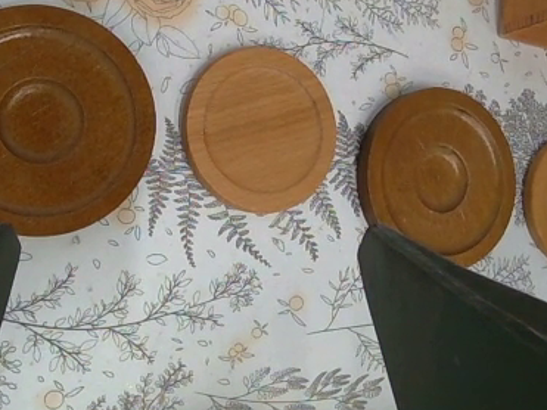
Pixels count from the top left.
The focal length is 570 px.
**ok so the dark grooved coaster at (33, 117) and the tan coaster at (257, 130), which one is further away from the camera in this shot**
The tan coaster

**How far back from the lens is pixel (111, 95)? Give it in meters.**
~0.268m

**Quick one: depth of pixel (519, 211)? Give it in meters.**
~0.394m

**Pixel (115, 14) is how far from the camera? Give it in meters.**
~0.280m

